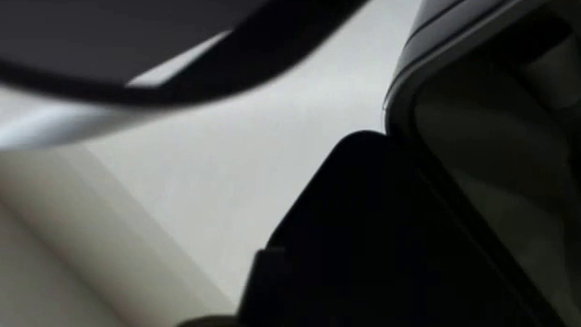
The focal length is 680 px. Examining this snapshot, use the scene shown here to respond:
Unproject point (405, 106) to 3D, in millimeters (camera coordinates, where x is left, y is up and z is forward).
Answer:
(-50, 24, 295)

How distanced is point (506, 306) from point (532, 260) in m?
0.039

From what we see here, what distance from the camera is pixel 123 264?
683mm

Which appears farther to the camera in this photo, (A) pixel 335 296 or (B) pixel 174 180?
(B) pixel 174 180

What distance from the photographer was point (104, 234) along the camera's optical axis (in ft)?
2.191

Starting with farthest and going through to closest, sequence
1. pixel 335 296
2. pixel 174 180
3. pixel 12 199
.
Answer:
pixel 12 199 > pixel 174 180 > pixel 335 296

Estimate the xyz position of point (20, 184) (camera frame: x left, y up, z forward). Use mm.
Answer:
(250, -21, 660)

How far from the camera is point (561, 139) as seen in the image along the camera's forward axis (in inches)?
16.09

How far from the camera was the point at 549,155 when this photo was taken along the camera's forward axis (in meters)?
0.393

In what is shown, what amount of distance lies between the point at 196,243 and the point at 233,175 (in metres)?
0.092

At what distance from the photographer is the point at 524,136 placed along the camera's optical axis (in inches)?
14.49

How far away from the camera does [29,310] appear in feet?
2.094

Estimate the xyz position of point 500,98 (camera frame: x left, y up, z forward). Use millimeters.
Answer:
(-114, 35, 366)

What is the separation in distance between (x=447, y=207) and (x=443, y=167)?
0.065 feet

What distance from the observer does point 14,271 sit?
645mm

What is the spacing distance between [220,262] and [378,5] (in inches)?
11.49

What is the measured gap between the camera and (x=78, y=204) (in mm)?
656

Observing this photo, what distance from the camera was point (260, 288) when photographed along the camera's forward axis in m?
0.135

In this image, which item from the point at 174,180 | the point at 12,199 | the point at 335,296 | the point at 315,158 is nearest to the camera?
the point at 335,296

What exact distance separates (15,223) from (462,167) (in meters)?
0.490

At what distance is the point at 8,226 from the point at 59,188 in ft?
0.207

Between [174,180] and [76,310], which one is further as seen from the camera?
[76,310]
